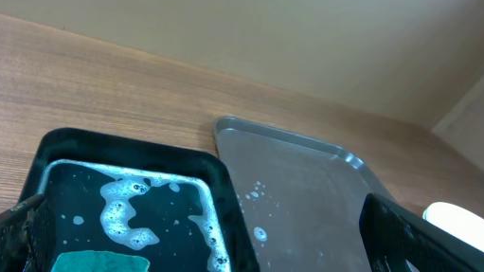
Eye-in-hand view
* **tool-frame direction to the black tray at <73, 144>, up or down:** down
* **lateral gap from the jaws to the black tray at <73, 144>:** 0.132 m to the left
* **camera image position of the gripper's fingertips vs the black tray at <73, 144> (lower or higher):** lower
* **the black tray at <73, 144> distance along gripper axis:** 0.180 m
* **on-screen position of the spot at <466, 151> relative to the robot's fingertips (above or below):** above
